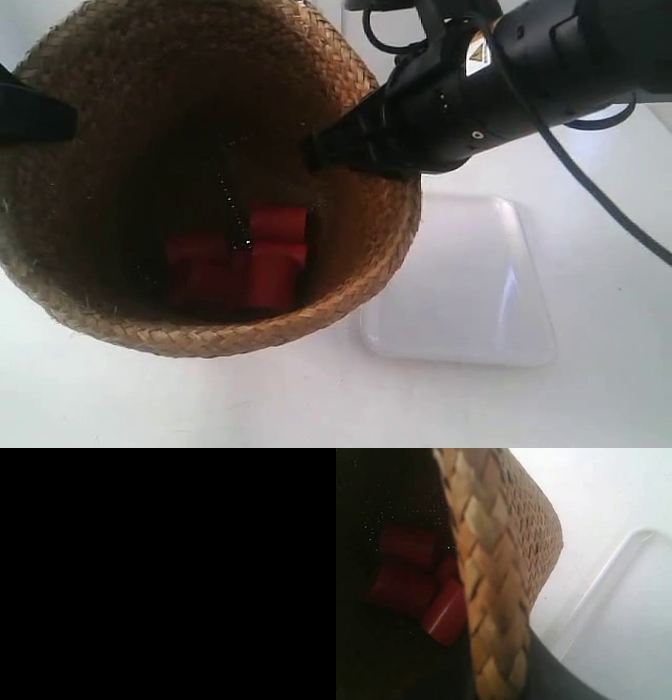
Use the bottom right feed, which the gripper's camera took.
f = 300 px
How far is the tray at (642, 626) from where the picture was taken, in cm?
35.7cm.
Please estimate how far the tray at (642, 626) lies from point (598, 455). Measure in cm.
26.1cm.
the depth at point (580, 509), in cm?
42.6cm.
